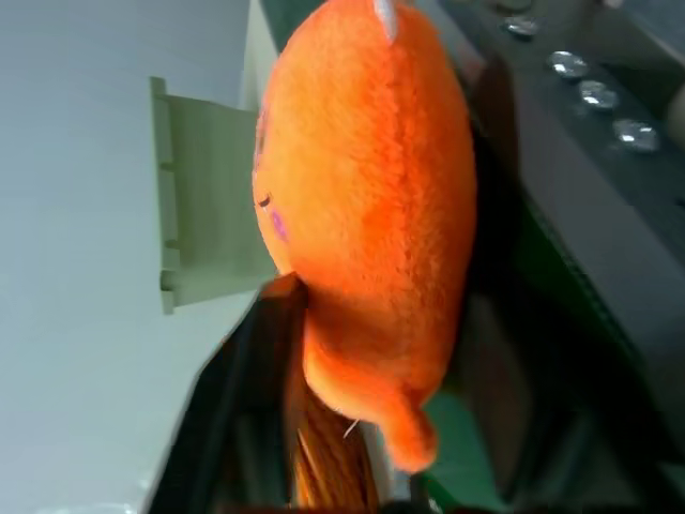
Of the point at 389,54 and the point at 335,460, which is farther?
the point at 335,460

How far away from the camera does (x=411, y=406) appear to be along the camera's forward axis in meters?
0.091

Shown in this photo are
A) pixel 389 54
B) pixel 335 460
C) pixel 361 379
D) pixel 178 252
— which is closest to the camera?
pixel 389 54

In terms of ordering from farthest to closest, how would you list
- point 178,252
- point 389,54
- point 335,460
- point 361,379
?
point 178,252 → point 335,460 → point 361,379 → point 389,54

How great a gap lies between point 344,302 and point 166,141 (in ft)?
1.594

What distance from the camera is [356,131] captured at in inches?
2.99

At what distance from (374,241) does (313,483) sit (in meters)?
0.240

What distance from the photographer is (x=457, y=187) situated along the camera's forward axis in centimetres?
7.7

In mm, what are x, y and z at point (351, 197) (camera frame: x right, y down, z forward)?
(2, -11, 79)

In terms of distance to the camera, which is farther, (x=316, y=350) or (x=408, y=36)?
(x=316, y=350)

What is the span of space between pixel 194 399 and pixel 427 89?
6.5 centimetres

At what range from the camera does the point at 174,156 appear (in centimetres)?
50.4

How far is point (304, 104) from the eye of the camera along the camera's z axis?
0.275 feet

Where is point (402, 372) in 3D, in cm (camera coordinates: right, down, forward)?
(1.3, 2.3, 8.7)

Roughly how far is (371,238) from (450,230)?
0.047 feet

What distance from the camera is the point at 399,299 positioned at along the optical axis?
0.262ft

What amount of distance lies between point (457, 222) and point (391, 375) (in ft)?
0.115

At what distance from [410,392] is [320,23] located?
0.252 feet

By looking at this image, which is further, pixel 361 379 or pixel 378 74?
pixel 361 379

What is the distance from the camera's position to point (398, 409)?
91 millimetres

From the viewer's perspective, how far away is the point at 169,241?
18.06 inches

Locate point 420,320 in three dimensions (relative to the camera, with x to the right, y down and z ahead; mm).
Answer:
(15, 12, 81)

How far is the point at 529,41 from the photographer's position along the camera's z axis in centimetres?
9.3
